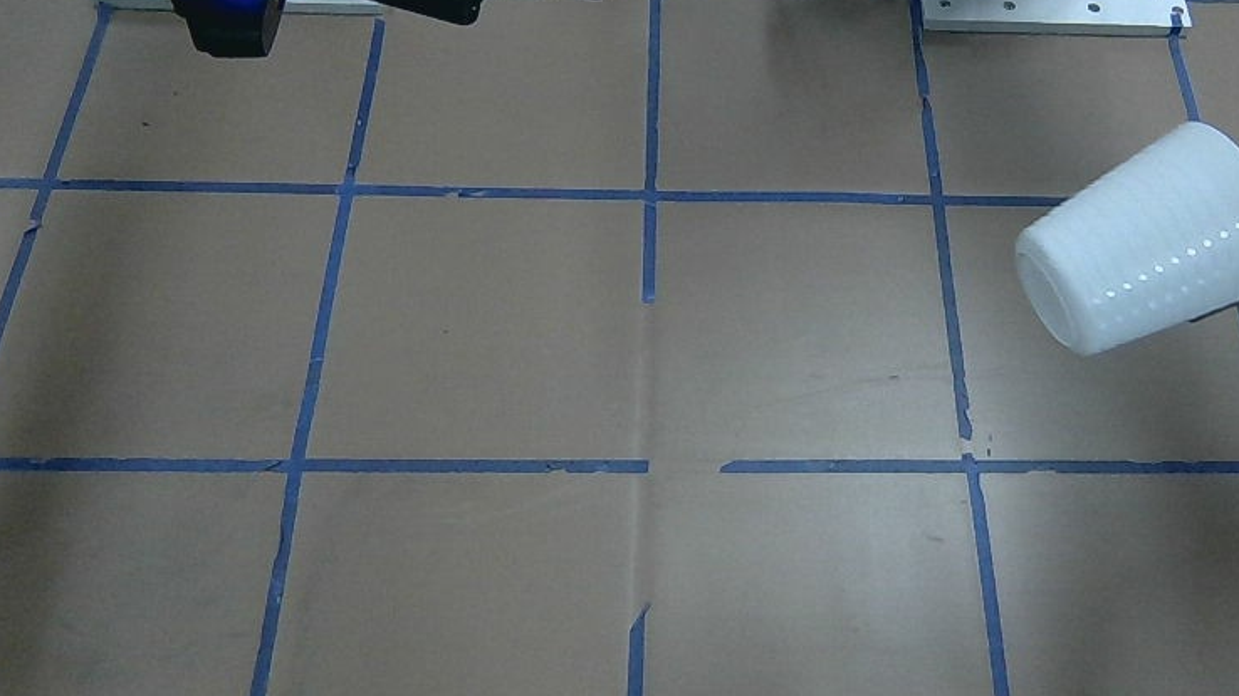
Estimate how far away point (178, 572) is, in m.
0.798
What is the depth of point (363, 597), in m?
0.797
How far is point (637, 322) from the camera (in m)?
0.907
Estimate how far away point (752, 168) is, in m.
0.989
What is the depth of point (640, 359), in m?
0.892
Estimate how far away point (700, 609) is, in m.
0.801
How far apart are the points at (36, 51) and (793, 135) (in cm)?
66.2
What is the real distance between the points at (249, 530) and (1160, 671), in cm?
63.5
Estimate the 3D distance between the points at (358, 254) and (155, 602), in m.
0.295
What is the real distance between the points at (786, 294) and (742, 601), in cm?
24.9
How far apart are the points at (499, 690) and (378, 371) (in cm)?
25.7
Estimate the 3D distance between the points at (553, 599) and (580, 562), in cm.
3.1
